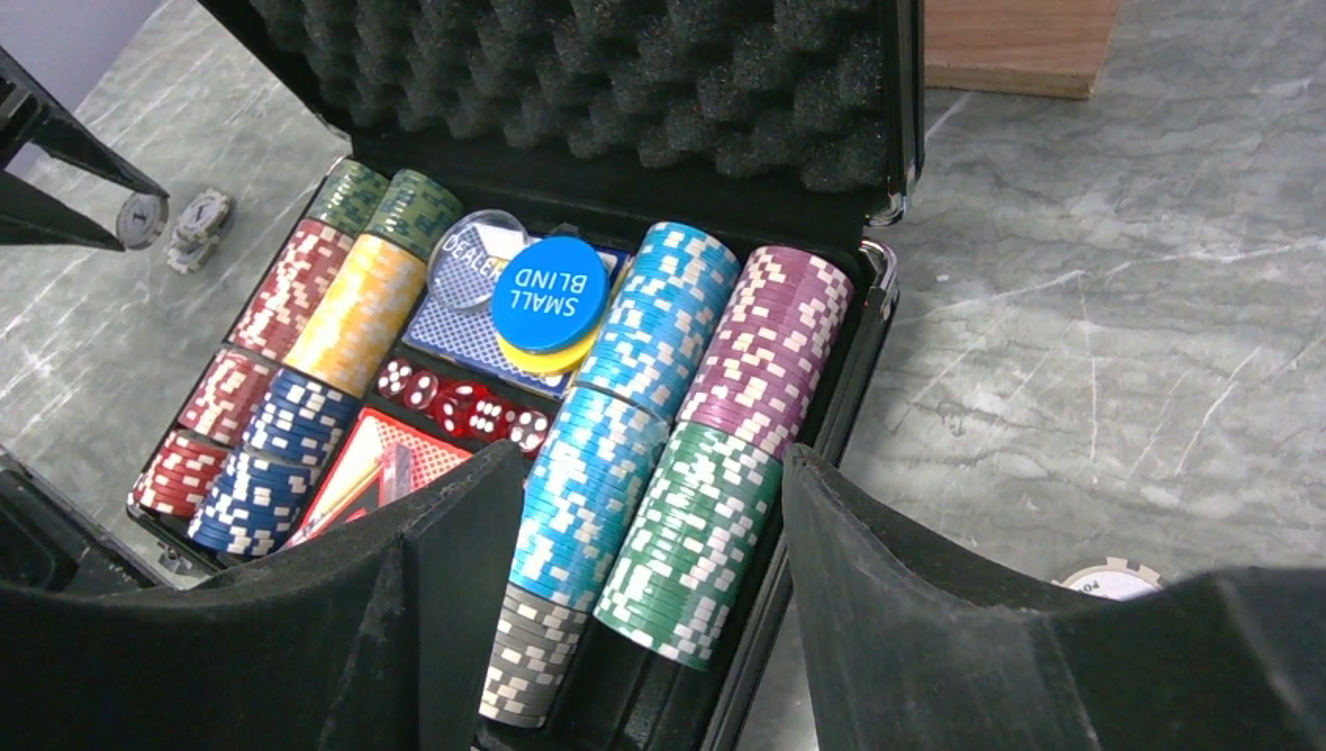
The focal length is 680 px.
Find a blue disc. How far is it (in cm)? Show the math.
Position in the image: (549, 293)
Edges: (497, 331), (601, 262)
Size in the image = √((601 − 497)² + (331 − 262)²) = 125 px
Physical size ≈ 4.9 cm
Distance = focal length × physical size ÷ size in the image = 680 × 4.9 ÷ 125 = 26.7 cm
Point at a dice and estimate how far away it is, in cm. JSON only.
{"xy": [532, 423], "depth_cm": 26.1}
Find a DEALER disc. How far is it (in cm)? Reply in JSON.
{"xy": [1107, 578], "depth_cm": 20.1}
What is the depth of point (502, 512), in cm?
13.2
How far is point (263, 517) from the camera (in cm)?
27.5
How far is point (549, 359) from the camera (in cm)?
26.3
